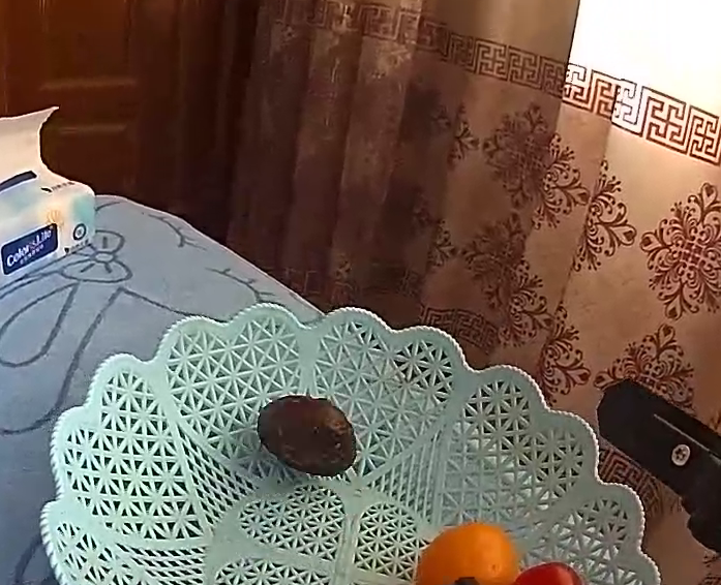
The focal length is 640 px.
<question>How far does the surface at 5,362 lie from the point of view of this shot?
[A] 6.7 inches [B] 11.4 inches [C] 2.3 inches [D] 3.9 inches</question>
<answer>B</answer>
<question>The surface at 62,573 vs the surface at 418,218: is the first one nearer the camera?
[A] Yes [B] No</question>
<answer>A</answer>
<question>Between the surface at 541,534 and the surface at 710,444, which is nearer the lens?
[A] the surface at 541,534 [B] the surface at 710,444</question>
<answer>B</answer>
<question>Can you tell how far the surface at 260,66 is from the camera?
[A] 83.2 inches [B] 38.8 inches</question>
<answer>B</answer>
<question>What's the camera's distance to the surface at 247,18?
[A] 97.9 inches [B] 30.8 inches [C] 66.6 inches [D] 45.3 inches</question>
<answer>D</answer>
